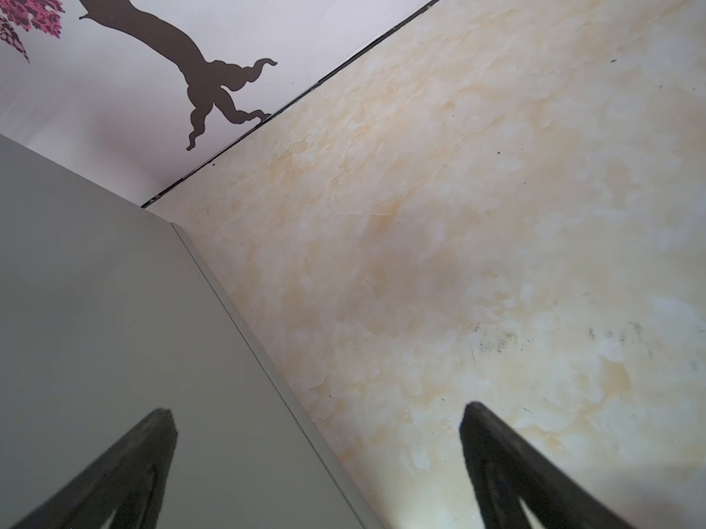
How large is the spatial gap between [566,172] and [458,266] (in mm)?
109

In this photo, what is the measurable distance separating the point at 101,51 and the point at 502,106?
0.579 m

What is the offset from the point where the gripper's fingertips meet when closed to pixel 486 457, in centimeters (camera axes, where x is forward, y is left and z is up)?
(-0.5, -4.9, -0.4)

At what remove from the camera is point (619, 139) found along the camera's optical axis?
0.252 metres

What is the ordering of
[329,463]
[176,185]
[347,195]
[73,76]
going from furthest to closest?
1. [176,185]
2. [73,76]
3. [347,195]
4. [329,463]

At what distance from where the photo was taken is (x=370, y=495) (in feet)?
0.803

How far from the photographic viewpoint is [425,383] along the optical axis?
0.255 m

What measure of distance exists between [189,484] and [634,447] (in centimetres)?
25.0

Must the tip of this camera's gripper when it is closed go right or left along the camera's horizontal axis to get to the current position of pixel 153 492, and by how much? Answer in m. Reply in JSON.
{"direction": "left", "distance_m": 0.043}

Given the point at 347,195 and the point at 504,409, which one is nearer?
the point at 504,409

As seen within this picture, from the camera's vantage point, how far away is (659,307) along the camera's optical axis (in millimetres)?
212

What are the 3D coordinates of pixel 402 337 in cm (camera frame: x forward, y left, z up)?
(27.6, -4.2, -6.0)

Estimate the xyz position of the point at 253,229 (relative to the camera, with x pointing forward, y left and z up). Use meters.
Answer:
(0.425, 0.151, 0.049)

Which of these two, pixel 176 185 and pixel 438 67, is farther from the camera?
pixel 176 185

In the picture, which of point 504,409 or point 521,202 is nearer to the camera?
point 504,409

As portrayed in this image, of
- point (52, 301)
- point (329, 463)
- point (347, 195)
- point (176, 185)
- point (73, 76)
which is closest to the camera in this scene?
point (52, 301)

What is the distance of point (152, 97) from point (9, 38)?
193mm

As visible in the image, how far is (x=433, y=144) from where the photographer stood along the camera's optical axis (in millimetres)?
329

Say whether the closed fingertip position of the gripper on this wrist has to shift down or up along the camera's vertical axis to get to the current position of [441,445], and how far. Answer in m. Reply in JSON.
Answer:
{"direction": "down", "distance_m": 0.079}

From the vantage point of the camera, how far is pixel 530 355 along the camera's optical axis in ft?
0.759

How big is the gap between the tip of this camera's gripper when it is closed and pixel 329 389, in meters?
0.205

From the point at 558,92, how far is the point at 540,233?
13.1cm

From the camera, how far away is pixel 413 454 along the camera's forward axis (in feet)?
0.793

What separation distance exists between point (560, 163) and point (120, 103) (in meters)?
0.658

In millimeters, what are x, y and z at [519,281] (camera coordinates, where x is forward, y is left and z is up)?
(250, -127, -12)

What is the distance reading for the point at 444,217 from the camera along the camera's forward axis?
0.971ft

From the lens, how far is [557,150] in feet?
0.884
